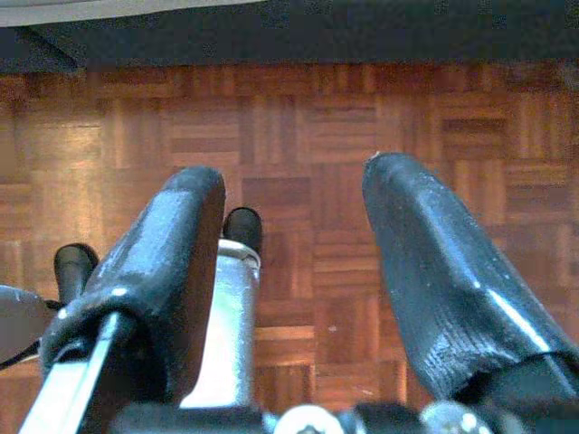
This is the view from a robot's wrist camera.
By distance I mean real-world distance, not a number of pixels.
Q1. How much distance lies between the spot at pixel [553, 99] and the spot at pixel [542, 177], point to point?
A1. 6.0 inches

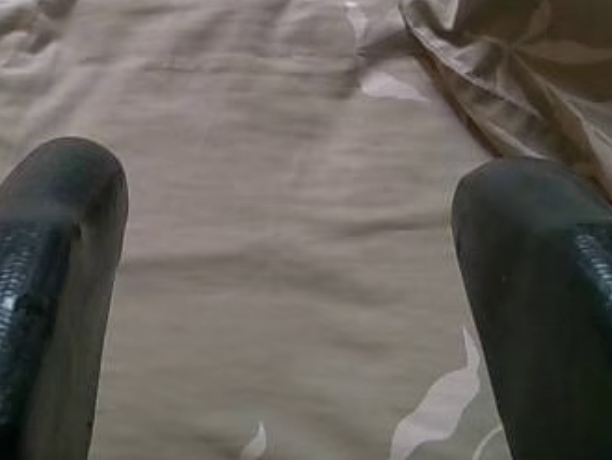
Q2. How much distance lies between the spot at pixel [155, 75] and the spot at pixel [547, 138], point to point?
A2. 8.2 inches

